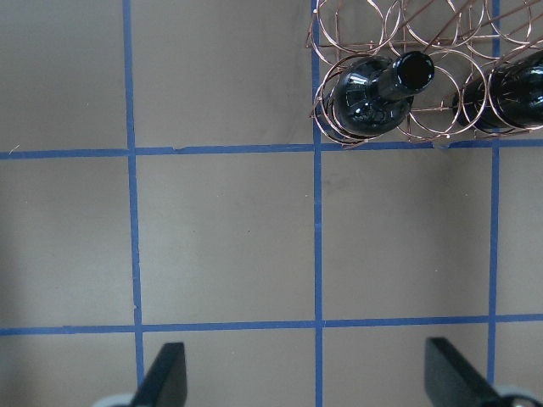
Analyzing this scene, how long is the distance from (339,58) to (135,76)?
0.267 m

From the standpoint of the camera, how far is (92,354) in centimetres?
53.7

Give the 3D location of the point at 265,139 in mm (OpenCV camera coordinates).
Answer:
(-14, -81, 518)

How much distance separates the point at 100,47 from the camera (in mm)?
507

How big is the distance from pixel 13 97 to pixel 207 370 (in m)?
0.446

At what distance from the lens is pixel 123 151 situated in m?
0.517

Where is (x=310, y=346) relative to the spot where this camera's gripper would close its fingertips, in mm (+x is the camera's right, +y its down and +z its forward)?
(35, 141, 380)

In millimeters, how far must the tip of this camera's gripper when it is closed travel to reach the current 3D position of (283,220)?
369

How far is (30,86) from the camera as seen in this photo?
0.509 m

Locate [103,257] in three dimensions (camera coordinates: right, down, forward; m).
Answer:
(-0.232, 0.076, 0.527)

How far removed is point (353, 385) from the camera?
0.545 metres

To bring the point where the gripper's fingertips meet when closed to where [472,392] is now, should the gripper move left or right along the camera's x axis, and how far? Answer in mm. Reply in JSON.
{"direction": "right", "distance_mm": 44}

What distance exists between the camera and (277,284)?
1.749ft

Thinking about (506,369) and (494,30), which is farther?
(506,369)

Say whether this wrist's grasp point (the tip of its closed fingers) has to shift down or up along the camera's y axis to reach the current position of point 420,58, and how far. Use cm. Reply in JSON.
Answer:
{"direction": "up", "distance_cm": 15.5}

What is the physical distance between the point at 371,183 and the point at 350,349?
0.231 meters

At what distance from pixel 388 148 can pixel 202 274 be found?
11.84 inches

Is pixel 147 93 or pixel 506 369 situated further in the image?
pixel 506 369

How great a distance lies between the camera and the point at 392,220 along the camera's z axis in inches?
20.80

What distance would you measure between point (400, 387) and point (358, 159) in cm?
32.2

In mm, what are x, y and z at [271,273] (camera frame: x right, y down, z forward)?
(-8, 99, 532)

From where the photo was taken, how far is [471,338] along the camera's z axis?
542 millimetres

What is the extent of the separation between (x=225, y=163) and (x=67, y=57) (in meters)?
0.246

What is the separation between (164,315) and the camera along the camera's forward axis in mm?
534
